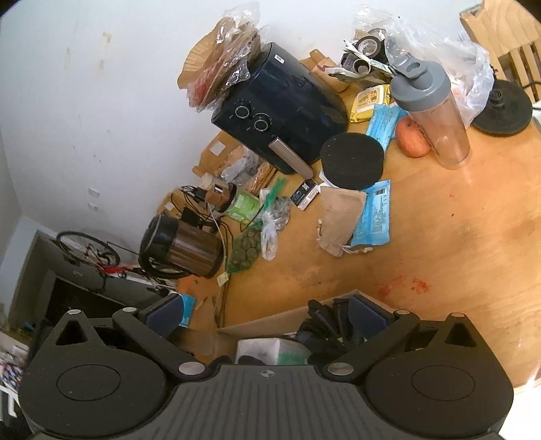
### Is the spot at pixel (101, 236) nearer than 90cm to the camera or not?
no

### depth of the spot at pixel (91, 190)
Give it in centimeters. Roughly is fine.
140cm

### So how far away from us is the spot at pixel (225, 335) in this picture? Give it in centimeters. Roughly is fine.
38cm

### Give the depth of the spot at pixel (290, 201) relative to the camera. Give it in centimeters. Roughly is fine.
65cm

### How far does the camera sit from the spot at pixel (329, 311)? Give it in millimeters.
233mm

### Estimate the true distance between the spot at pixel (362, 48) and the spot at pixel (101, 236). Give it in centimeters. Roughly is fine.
232cm

